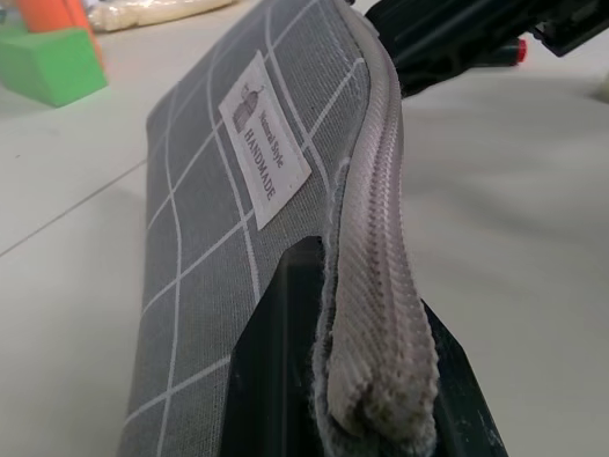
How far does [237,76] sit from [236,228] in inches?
2.50

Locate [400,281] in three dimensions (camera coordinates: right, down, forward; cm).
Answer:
(1.3, 0.7, 6.3)

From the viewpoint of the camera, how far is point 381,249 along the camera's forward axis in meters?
0.065

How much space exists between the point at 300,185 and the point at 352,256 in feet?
0.157

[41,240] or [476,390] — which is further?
[41,240]

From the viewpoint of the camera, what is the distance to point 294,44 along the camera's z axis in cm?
13.6

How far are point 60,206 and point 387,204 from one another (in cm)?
23.5

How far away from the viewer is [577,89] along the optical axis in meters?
0.293

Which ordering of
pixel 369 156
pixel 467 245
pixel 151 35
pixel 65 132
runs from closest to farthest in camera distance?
pixel 369 156 < pixel 467 245 < pixel 65 132 < pixel 151 35

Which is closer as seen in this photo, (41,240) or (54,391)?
(54,391)

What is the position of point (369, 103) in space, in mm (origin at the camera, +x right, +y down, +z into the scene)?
(13, -25, 92)

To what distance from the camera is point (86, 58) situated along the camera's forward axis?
368 mm

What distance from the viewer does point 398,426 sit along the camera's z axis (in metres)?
0.056

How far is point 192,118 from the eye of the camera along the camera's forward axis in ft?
0.593

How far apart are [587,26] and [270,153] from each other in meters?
0.107

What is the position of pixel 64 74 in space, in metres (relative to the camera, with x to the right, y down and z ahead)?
(-0.194, -0.125, 0.358)

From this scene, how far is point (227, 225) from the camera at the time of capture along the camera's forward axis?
0.130m

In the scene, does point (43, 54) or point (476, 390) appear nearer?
point (476, 390)

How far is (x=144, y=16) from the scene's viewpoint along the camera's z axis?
19.60 inches

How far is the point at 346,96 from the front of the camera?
0.348ft

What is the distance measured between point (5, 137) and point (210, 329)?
0.305m

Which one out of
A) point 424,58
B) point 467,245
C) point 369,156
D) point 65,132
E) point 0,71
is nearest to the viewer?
point 369,156

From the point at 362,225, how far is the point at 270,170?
5.9 cm
